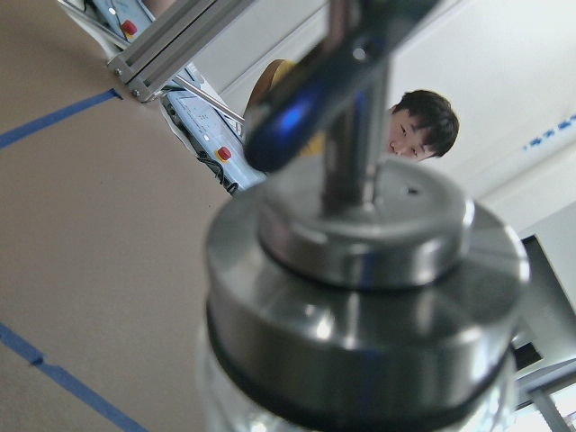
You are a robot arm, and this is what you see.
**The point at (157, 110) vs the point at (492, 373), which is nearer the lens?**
the point at (492, 373)

